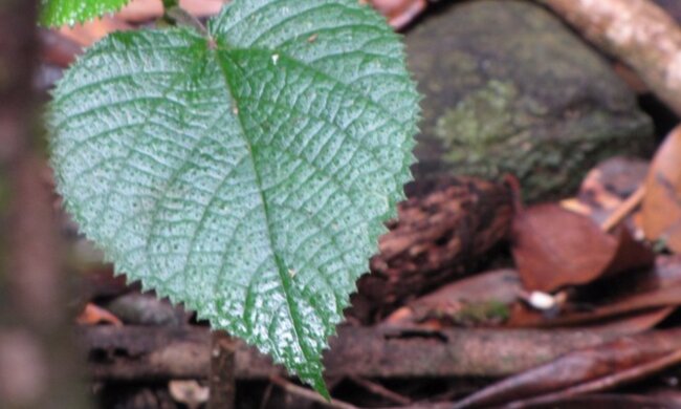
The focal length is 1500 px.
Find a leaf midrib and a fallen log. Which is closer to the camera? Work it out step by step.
Leaf midrib: pixel (268, 216), depth ≈ 60.6 cm
Fallen log: pixel (342, 351), depth ≈ 81.4 cm
Depths: 60.6 < 81.4
Closer: leaf midrib
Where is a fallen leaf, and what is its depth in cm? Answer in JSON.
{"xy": [569, 249], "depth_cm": 90.9}
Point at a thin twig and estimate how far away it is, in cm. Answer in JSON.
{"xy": [381, 391], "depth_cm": 82.1}
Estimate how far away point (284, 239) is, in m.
0.604
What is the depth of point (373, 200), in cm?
60.8
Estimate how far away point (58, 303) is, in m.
0.396
